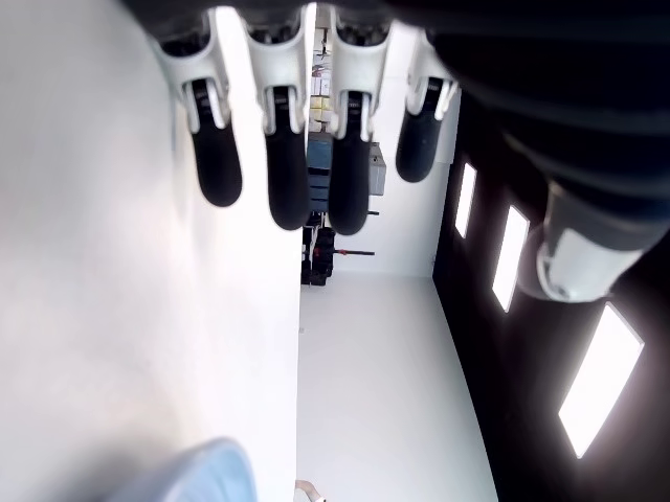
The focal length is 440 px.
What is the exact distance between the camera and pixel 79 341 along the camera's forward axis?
0.092 m

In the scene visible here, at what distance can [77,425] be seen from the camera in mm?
90

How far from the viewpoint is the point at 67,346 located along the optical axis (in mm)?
87

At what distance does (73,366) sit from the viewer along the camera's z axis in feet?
0.294

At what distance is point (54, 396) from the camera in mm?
81

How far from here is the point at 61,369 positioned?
8.4 cm
